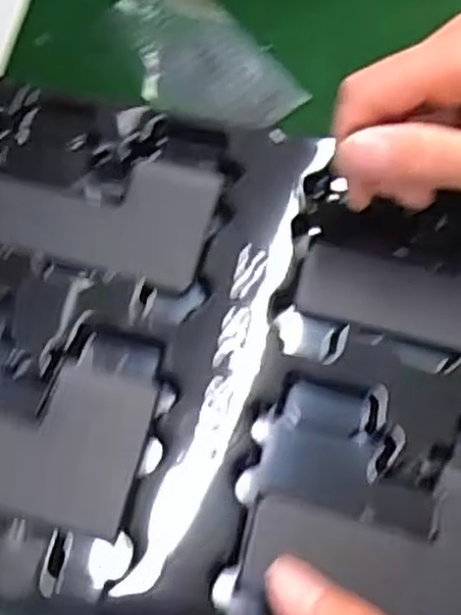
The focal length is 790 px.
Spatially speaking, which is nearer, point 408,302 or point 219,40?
point 408,302

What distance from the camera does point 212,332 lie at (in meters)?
0.29

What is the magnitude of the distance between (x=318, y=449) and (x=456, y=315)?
0.256 ft

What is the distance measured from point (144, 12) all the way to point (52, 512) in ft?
0.89

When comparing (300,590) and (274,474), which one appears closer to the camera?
(300,590)

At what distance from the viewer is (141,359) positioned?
11.44 inches

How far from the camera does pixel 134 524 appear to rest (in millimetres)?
264

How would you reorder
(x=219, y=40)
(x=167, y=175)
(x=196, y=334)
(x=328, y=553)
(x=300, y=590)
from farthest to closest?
(x=219, y=40) → (x=167, y=175) → (x=196, y=334) → (x=328, y=553) → (x=300, y=590)

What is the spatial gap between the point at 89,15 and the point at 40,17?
1.03 inches

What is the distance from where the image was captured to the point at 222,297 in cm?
29.8

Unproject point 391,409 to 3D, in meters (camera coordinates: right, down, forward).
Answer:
(0.055, 0.035, 0.284)

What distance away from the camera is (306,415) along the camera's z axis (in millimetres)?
291

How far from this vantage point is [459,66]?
0.28 metres

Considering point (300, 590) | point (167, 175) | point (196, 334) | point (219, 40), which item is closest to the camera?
point (300, 590)

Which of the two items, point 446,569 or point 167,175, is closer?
point 446,569

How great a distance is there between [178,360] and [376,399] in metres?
0.07

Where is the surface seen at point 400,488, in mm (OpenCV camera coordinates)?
(57, 61, 278)

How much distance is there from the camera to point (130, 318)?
29.3 centimetres

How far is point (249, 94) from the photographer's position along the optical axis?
39.4cm

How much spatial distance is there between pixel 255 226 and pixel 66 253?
0.08m

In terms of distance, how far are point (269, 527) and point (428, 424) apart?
0.217 ft

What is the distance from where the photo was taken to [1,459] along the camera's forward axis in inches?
10.43

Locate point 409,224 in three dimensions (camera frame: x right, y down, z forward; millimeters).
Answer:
(71, -33, 327)
